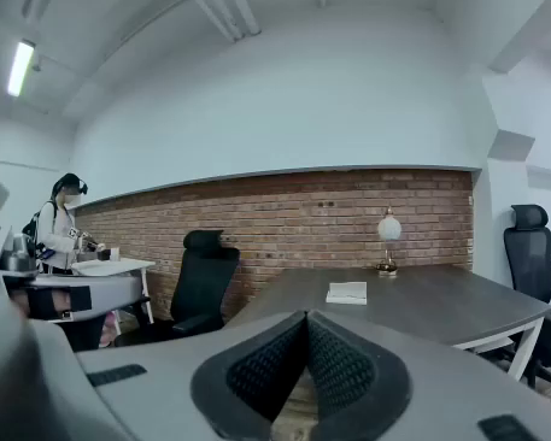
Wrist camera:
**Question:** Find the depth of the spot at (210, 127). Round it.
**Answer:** 1.3 m

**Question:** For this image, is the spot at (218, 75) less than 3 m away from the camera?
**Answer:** Yes

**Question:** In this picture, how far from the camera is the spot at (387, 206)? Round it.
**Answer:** 1.1 m

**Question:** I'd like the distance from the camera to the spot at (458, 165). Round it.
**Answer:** 0.8 m

